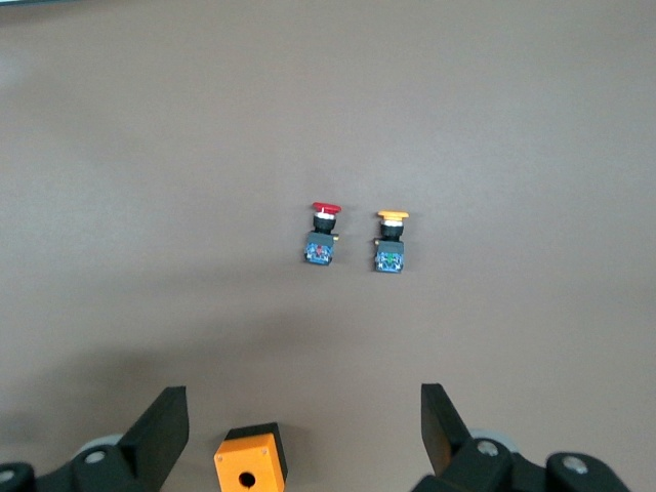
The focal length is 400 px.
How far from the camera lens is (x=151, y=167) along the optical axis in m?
0.540

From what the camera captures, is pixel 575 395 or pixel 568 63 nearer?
pixel 568 63

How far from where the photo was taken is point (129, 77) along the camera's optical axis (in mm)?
532

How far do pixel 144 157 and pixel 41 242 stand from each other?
0.641 ft

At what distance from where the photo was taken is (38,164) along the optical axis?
54.9cm

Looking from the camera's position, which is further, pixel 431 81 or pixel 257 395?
pixel 257 395

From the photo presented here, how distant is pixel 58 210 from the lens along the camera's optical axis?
21.78 inches

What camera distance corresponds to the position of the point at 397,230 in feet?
1.644

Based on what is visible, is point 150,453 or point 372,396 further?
point 372,396

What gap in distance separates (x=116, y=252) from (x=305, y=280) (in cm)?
27.0

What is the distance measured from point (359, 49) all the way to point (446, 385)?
46.4cm

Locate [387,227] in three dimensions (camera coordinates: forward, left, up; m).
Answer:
(0.503, -0.073, 0.026)

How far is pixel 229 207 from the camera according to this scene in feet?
1.768

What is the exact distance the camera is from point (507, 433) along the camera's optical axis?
543 millimetres

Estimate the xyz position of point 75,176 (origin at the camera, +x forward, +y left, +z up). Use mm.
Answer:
(548, 356, 99)

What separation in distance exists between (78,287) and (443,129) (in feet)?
1.804

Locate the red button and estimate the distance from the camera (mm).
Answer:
(323, 234), 514 mm

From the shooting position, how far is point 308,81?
51.8cm
